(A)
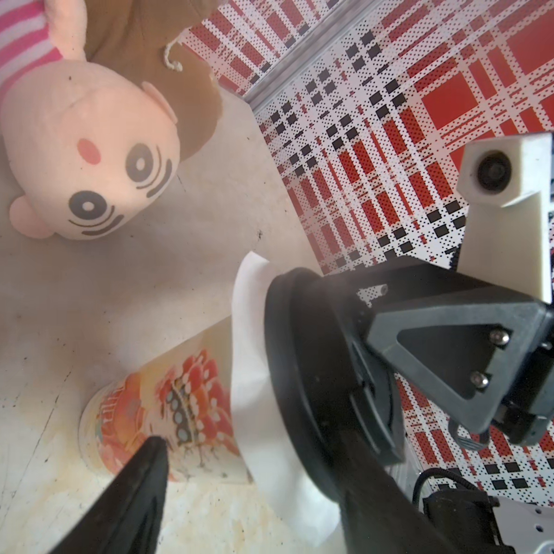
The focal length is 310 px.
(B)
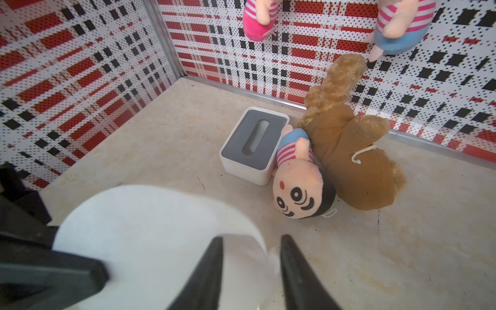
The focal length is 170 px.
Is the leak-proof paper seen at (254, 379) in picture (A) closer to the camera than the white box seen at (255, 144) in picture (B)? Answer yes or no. yes
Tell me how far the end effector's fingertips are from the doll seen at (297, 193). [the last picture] 0.220 meters
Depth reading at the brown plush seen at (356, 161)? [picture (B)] 0.316 meters
